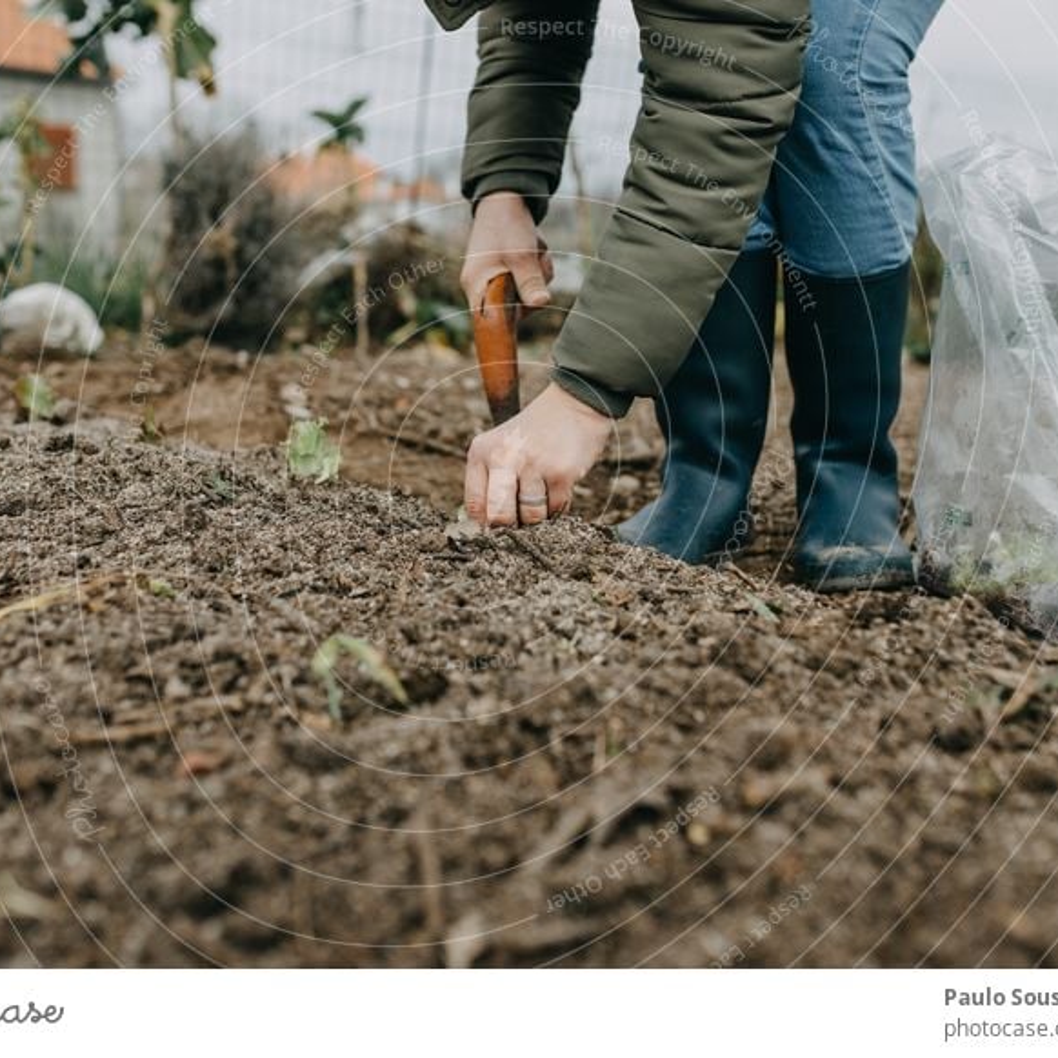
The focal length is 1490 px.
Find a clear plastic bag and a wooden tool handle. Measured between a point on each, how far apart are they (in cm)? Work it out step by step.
Clear plastic bag: pixel (1048, 388), depth ≈ 130.8 cm
Wooden tool handle: pixel (499, 346), depth ≈ 141.2 cm
Offset in the image plane ≈ 48.6 cm
Depth offset = 141.2 − 130.8 = 10.4 cm
Total distance = √(offset in the image plane² + depth offset²) = √(48.6² + 10.4²) = 49.7 cm
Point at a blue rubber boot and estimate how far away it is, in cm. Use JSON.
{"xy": [848, 429], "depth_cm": 145.1}
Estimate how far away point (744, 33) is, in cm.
114.4
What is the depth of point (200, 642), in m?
1.078
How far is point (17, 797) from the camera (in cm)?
94.5
